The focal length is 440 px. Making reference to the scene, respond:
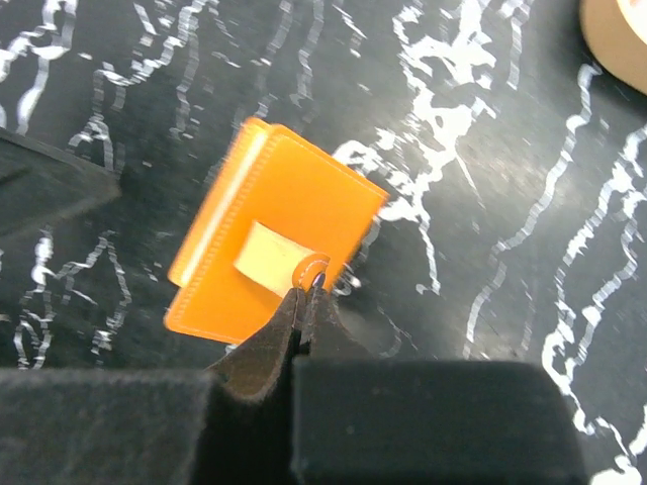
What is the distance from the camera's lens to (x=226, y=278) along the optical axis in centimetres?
17.7

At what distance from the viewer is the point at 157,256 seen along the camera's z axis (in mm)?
257

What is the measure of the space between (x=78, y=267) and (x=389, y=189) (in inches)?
7.55

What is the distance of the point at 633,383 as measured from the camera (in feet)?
0.730

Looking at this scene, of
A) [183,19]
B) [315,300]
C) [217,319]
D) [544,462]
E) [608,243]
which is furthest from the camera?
[183,19]

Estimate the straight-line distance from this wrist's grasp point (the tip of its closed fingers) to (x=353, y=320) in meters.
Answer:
0.099

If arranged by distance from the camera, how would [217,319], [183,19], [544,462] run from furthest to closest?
[183,19], [217,319], [544,462]

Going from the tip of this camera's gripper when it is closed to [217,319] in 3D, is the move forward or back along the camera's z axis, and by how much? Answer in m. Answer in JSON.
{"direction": "forward", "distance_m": 0.033}

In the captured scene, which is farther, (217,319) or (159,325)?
(159,325)

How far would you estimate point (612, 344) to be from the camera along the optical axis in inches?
8.75

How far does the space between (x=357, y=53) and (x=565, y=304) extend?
0.556 ft

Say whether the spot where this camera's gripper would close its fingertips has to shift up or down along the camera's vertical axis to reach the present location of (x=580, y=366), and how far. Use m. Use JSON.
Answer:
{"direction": "down", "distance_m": 0.046}

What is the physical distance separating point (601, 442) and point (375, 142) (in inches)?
7.83

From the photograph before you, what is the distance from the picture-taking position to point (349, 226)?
197 mm

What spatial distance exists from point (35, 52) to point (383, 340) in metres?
0.260

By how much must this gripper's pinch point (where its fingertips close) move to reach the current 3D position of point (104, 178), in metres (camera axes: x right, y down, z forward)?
(-0.089, -0.047, 0.042)

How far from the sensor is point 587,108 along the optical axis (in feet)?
0.697

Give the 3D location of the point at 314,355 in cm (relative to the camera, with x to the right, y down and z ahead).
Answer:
(-0.2, 2.2, 8.7)

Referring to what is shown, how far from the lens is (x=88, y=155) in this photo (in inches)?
10.14

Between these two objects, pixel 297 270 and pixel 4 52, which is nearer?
pixel 297 270

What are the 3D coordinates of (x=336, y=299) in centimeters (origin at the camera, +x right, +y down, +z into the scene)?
(0.7, 3.2, 24.3)

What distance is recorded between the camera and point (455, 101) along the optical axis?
22.2 cm

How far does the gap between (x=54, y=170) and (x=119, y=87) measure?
95 millimetres

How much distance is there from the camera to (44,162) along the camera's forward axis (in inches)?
6.83

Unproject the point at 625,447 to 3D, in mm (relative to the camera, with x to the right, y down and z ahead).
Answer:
(160, 108, 226)

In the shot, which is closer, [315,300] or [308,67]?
[315,300]

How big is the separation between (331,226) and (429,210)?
0.065 m
